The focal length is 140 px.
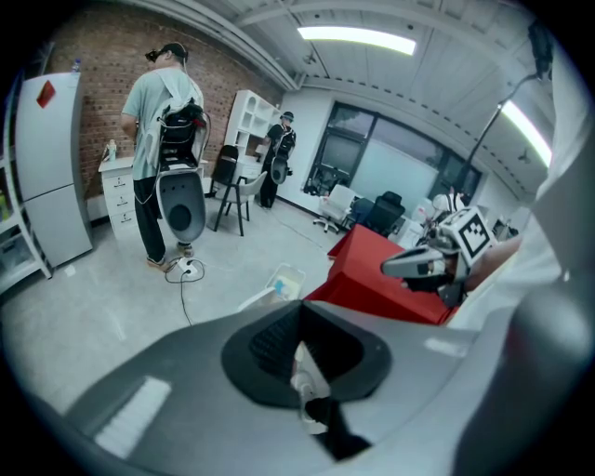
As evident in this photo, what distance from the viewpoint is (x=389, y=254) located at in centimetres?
63.8

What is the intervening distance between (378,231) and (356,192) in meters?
1.13

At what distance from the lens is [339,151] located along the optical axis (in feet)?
9.21

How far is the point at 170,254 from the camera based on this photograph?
3.386 ft

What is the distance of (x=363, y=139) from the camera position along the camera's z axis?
2.49 m

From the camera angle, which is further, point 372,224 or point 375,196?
point 375,196

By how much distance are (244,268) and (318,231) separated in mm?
1583

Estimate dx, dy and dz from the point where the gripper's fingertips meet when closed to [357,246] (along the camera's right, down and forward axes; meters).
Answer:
(0.251, 0.018, 0.481)

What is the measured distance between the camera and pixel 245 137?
2095 mm

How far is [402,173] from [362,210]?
1.25 metres

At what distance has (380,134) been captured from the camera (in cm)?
234.9

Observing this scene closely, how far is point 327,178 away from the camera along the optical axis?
121.99 inches

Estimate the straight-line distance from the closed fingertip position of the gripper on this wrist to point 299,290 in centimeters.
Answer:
117.0

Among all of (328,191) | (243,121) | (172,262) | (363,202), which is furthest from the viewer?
(328,191)

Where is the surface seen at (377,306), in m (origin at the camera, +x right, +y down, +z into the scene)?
(0.245, 0.235, 0.369)

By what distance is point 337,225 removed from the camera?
2943mm

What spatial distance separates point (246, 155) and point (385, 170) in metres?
2.90

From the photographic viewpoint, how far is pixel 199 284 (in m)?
0.94

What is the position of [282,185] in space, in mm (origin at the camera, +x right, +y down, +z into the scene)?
(-397, -1075, 3207)

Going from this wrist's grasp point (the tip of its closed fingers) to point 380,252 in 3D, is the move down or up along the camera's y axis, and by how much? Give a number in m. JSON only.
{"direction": "down", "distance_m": 0.053}

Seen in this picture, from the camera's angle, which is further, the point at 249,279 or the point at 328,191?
the point at 328,191

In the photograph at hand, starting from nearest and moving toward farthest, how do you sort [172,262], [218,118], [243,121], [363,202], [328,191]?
[172,262], [218,118], [243,121], [363,202], [328,191]

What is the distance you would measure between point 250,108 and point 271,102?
0.88m

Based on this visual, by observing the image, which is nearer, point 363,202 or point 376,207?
point 376,207

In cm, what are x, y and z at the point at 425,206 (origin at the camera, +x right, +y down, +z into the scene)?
(220.3, -41.8, 193.4)

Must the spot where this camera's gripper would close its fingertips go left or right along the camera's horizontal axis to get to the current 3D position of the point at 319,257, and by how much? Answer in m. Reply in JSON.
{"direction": "right", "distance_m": 0.267}

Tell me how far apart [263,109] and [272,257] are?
263.9 cm
